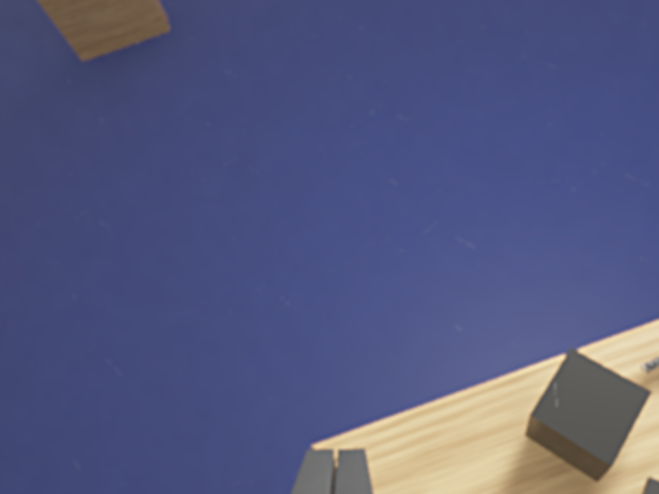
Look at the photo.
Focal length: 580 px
please estimate depth for the cube near column 586, row 414
(Unit: inches)
About 7.5 inches.
Work out whether pixel column 596, row 30 or pixel column 196, row 412 is the more distant one.
Pixel column 596, row 30.
what is distance of pixel column 574, row 295 to the camera
(Unit: inches)
About 43.9 inches.
Distance of pixel column 602, row 454 relative to the cube near column 586, row 414? (Unit: inches)
About 0.5 inches.
Pixel column 367, row 351 or pixel column 30, row 241, farther from camera?
Pixel column 30, row 241.
how far between pixel column 596, row 30 and pixel column 574, row 295
(Unit: inches)
About 30.7 inches.
What's the distance from my viewpoint to pixel column 582, row 184? (Unit: inches)
About 48.9 inches.
For this image, determine the depth of pixel column 602, row 454. (Unit: inches)
About 7.2 inches.
